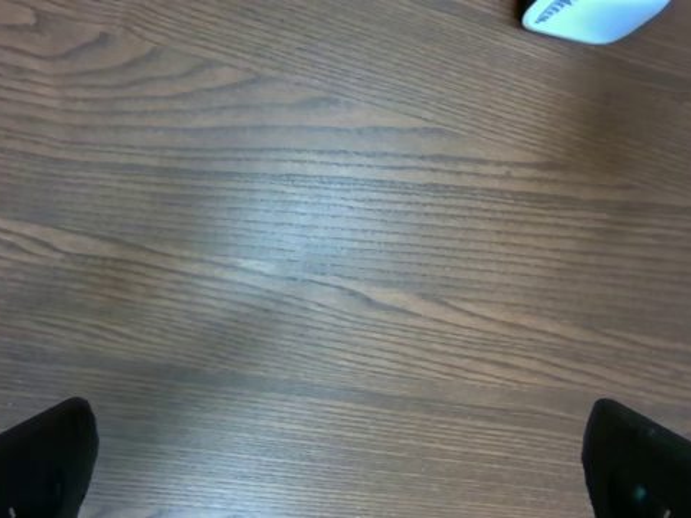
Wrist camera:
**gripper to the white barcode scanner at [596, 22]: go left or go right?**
Right

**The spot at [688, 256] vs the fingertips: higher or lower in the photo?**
Higher

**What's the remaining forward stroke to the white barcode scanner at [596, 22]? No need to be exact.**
Around 12 inches

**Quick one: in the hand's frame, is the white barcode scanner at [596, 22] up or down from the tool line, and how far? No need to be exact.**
3 inches up

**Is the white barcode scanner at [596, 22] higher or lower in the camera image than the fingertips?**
Higher

